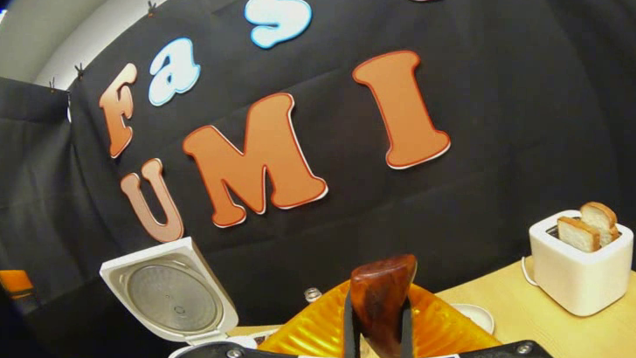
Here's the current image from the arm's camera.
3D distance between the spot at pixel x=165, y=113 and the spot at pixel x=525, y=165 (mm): 996
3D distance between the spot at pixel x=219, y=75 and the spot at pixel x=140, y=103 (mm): 345
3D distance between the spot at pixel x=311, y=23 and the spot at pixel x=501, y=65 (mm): 488
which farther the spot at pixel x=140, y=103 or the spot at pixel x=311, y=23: spot at pixel x=140, y=103
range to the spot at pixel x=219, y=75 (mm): 682
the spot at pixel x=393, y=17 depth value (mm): 562
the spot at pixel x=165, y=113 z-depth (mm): 741
